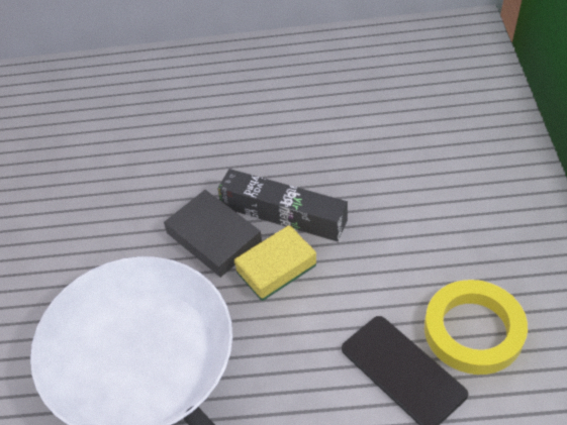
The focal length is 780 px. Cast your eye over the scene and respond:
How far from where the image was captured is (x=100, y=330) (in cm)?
96.4

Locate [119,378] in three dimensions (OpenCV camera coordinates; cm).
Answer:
(-19.6, 19.9, 92.2)

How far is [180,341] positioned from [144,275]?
10.2cm

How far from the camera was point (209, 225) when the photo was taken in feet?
3.378

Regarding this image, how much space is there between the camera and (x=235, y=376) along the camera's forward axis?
0.922m

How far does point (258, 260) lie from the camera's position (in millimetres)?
985

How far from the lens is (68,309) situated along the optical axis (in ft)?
3.146

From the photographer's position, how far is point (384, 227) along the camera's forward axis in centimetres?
104.7

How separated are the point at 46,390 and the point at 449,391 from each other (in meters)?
0.460

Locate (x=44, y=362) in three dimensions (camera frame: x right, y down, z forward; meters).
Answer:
(-0.284, 0.179, 0.911)

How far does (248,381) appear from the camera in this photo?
91.7 cm

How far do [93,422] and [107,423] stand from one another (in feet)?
0.054

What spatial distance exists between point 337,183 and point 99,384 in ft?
1.392

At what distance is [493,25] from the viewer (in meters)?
1.287
